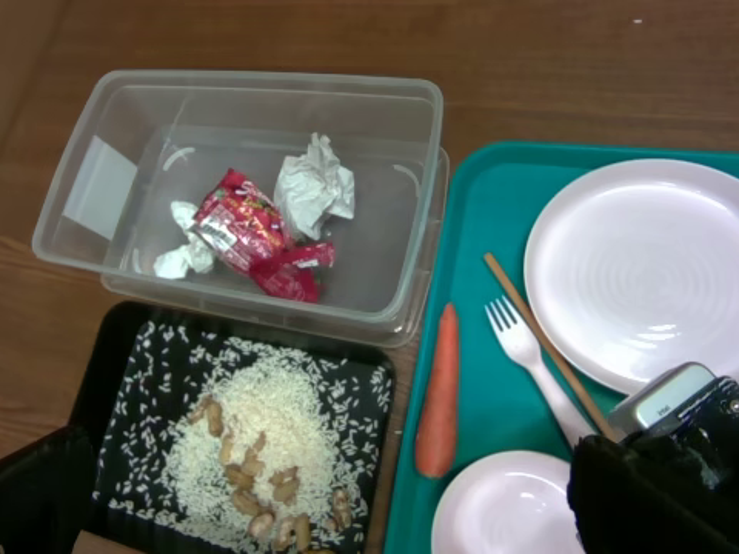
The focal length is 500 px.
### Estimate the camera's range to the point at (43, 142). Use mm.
I'd say 565 mm.

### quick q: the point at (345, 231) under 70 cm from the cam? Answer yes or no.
Yes

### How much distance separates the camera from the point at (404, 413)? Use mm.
The point at (404, 413) sits about 396 mm away.

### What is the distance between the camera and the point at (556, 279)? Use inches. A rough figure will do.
16 in from the camera.

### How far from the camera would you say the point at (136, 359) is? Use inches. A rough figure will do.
The point at (136, 359) sits about 18 in away.

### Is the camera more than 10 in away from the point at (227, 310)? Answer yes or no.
Yes

